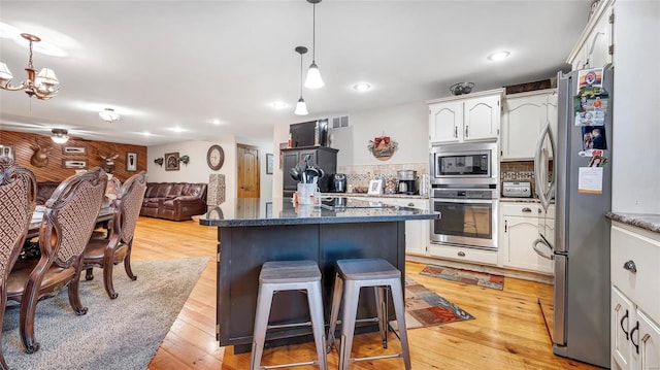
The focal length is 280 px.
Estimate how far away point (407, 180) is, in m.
3.895
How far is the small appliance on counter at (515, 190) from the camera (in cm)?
304.7
